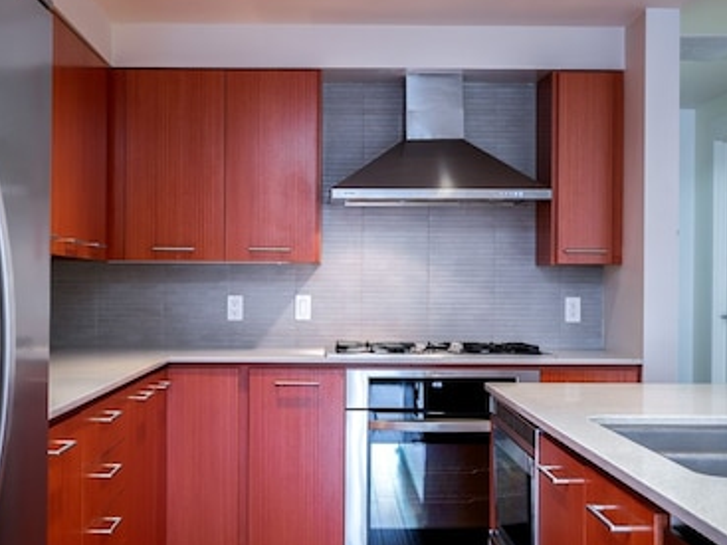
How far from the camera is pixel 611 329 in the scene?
390 cm

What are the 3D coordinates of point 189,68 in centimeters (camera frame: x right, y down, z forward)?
(-76, -89, 368)

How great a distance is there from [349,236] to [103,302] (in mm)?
1192

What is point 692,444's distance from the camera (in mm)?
1836

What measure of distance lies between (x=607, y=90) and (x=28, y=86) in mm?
2771

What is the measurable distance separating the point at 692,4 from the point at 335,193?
183 cm

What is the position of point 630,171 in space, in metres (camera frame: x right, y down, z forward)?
(1.13, -0.42, 3.61)

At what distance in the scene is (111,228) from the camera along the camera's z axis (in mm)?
3596

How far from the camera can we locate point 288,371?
133 inches

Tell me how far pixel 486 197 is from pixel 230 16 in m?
1.35

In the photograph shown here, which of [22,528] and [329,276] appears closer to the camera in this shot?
[22,528]

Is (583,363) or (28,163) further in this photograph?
(583,363)

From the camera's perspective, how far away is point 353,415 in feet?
11.1

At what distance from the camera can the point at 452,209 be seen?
3997mm

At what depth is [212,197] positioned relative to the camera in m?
3.63

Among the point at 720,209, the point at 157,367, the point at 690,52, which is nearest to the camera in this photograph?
the point at 157,367

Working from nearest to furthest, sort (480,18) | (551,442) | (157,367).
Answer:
(551,442) → (157,367) → (480,18)

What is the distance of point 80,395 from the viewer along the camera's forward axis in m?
2.05

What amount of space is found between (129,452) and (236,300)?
4.34ft

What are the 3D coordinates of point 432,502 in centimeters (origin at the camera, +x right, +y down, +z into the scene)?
(28, 92, 336)

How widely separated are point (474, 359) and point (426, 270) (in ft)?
2.36

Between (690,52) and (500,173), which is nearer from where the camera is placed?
(500,173)

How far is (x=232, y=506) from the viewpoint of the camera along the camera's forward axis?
3.36m
